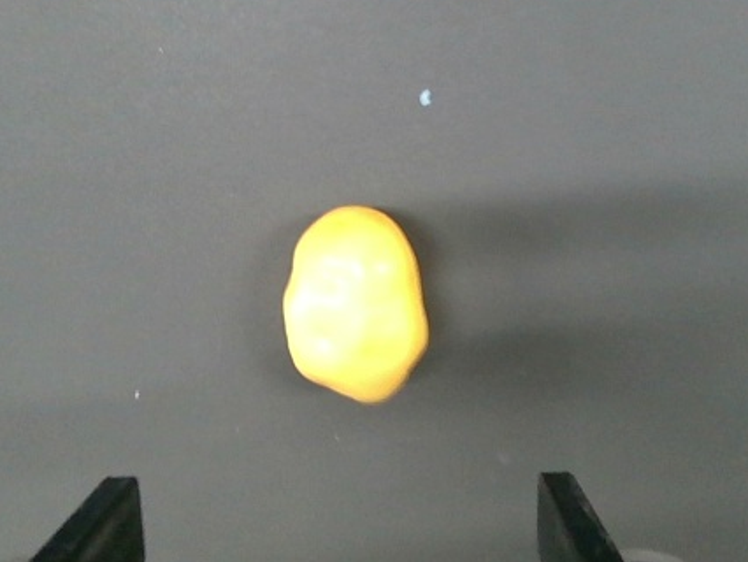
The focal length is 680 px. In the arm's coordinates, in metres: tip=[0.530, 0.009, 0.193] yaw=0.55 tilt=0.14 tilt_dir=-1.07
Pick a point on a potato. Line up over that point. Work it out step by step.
Potato: pixel (357, 301)
Spot straight below the gripper: (363, 327)
Gap right in the picture ≈ -0.003 m
Gap up in the picture ≈ 0.012 m
Picture right, in the arm's axes = (cos(yaw), sin(yaw)) = (cos(0.55), sin(0.55)) = (0.853, 0.523)
Picture up, in the arm's axes = (-sin(yaw), cos(yaw)) = (-0.523, 0.853)
Move = gap right * picture right + gap up * picture up = -0.003 * (0.853, 0.523) + 0.012 * (-0.523, 0.853) = (-0.009, 0.009) m
Goal = tip + move = (0.530, 0.009) + (-0.009, 0.009) = (0.521, 0.018) m
Length of the move = sqrt((-0.009)^2 + 0.009^2) = 0.013 m
Lined up before the move (within 0.02 m)? 0.013 < 0.02, so yes
